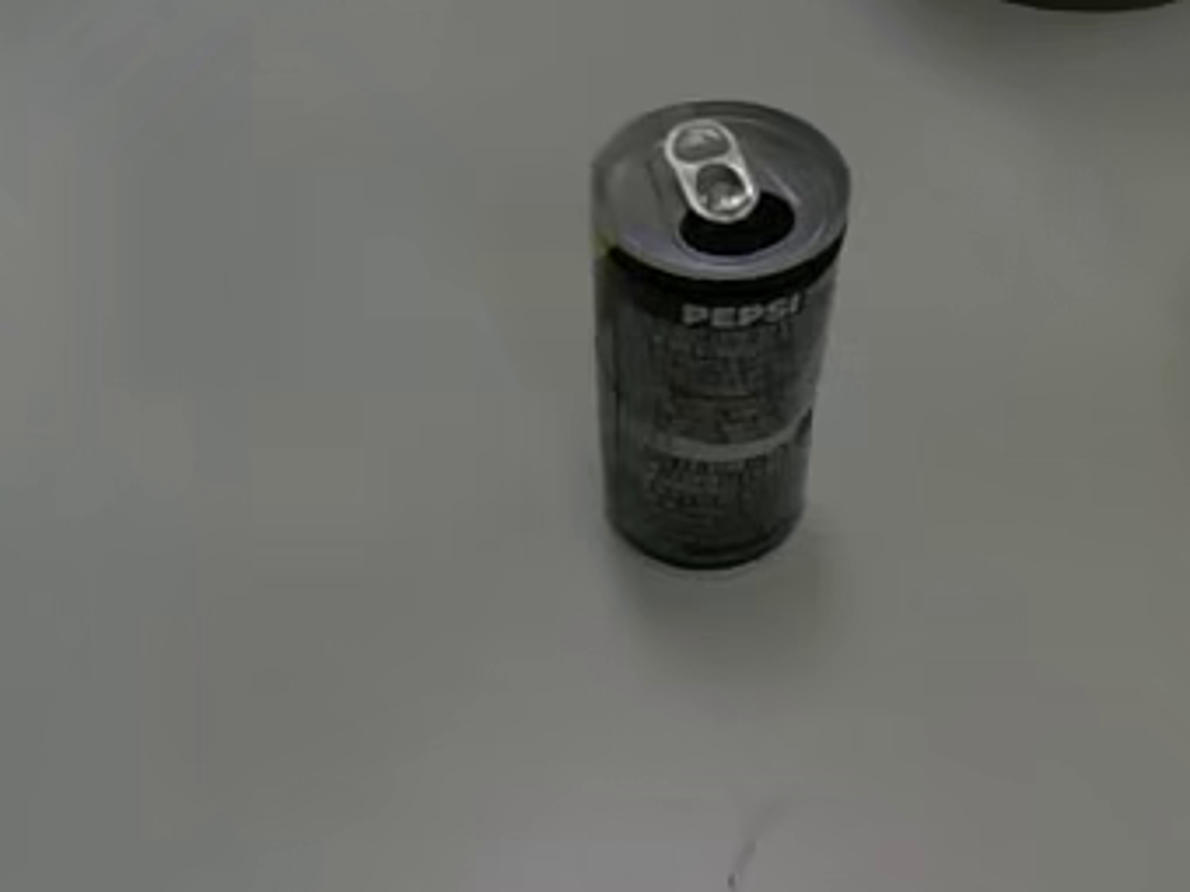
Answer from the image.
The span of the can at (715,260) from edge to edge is 4.7 centimeters.
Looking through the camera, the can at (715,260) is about 26.3 centimeters away.
